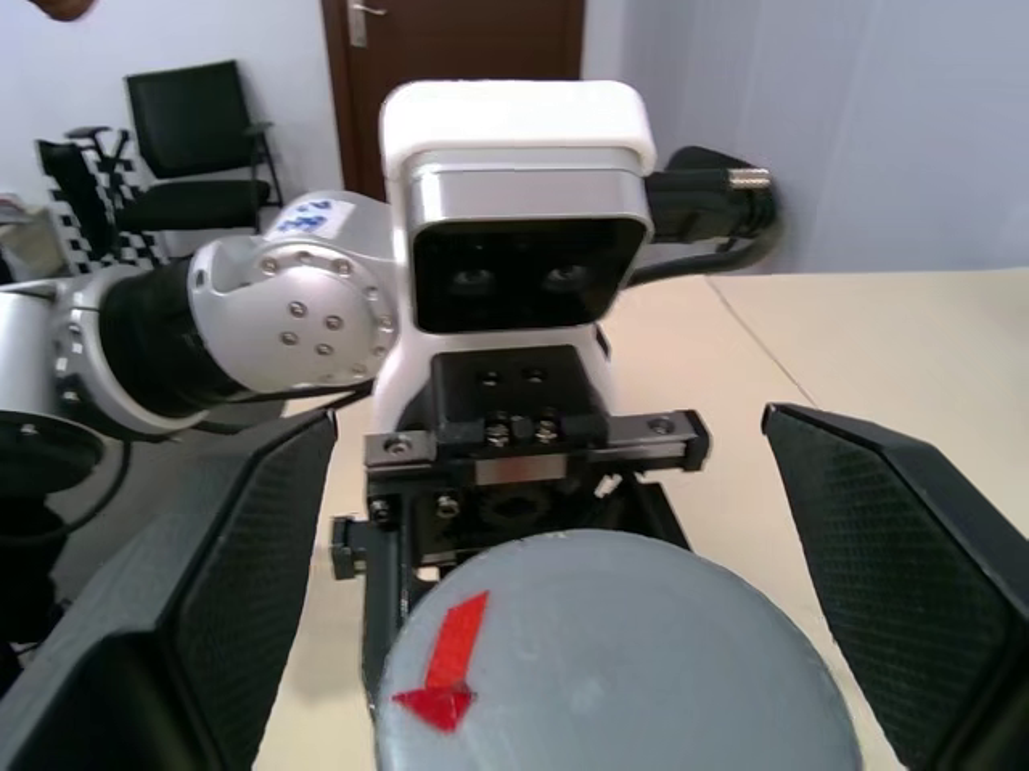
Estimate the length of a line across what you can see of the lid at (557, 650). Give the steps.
Real span ≈ 5.0 cm
Edge pixels: (393, 650), (814, 650)
Span in pixels = 814 − 393 = 421 px
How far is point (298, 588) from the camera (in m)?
0.080
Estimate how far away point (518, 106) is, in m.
0.110
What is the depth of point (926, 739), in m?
0.064
